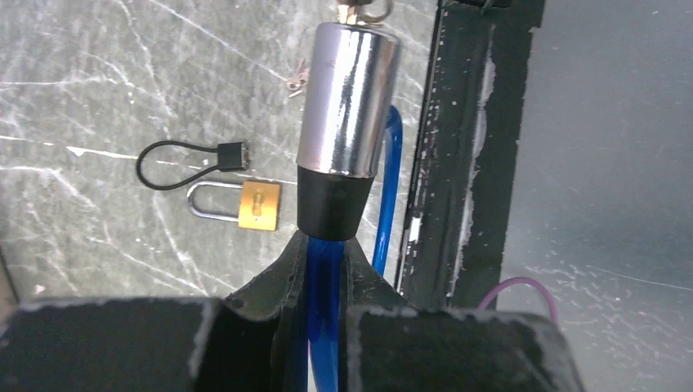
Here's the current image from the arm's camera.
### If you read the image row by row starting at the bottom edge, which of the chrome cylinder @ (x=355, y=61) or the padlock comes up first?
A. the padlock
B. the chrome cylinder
A.

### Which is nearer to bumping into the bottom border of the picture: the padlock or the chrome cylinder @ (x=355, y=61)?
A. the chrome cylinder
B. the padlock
B.

